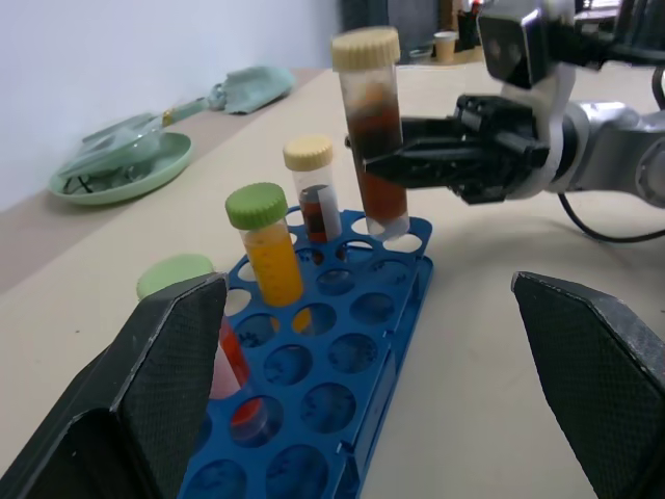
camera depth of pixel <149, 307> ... 2.9 inches
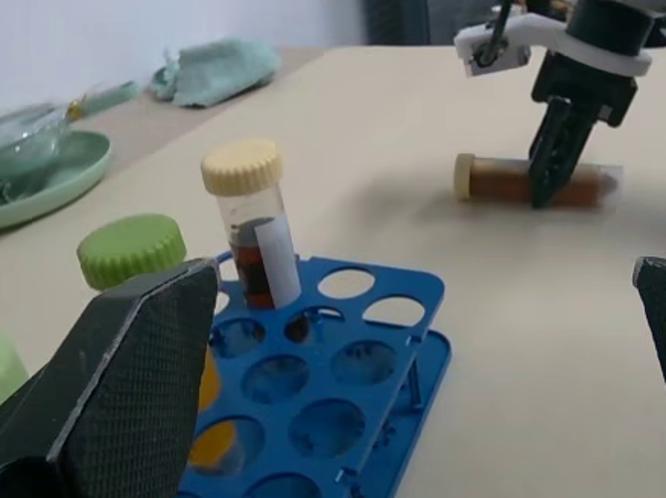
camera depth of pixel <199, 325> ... 3.7 inches
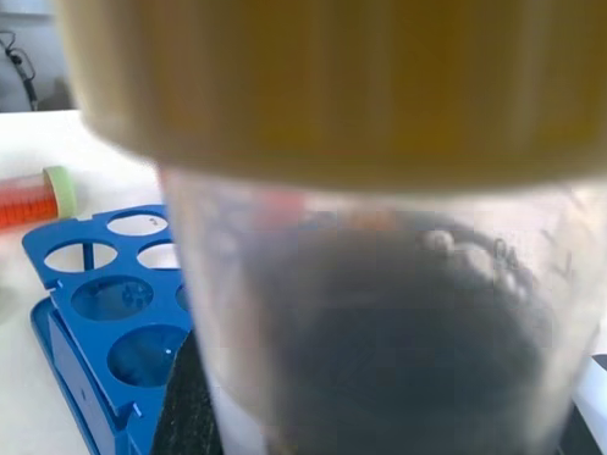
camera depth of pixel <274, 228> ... 3.1 inches
